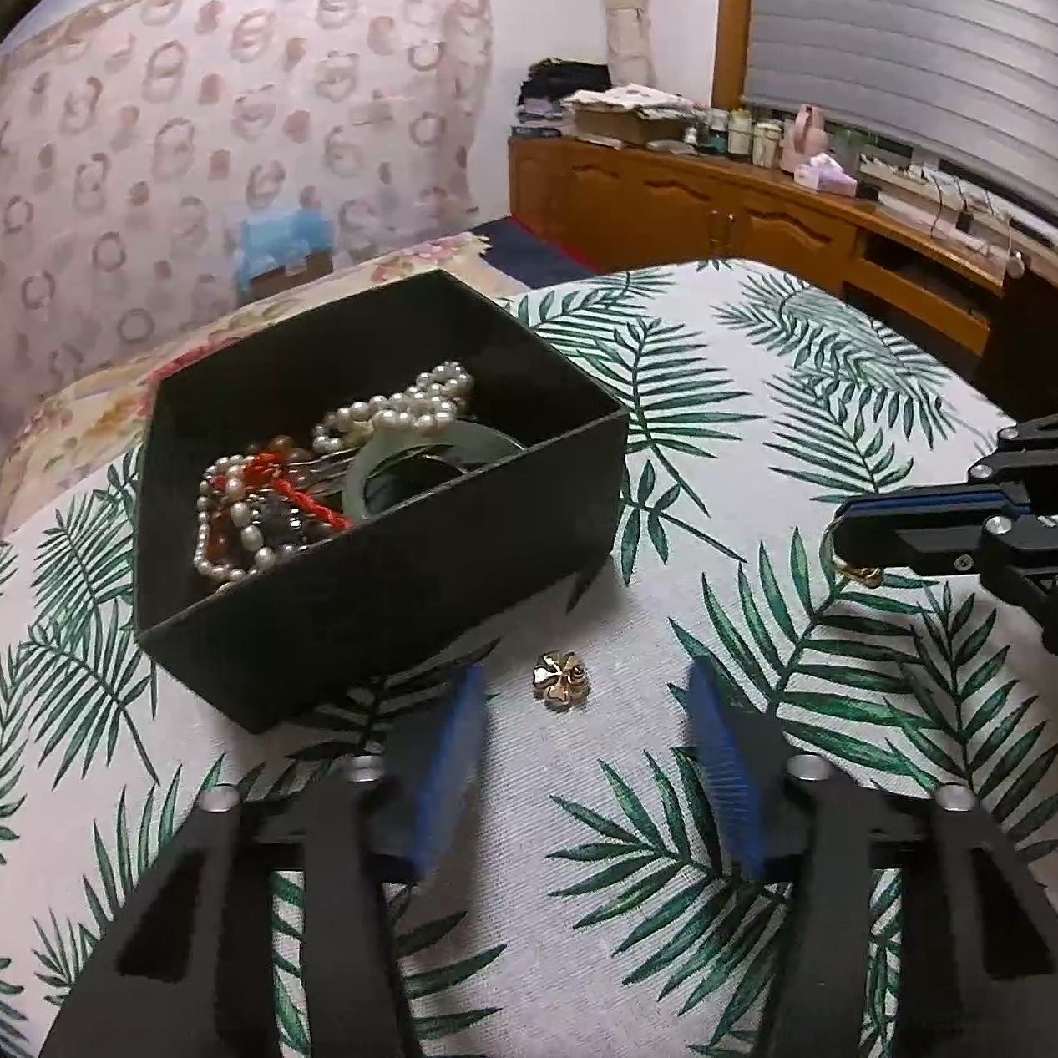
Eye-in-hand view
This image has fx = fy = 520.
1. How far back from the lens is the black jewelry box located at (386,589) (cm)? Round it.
11
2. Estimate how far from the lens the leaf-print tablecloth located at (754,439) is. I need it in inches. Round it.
8
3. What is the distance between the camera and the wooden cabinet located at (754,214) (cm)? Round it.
111
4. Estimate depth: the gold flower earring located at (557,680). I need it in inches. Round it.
5
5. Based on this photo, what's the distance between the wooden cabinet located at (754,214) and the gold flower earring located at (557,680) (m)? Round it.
1.40
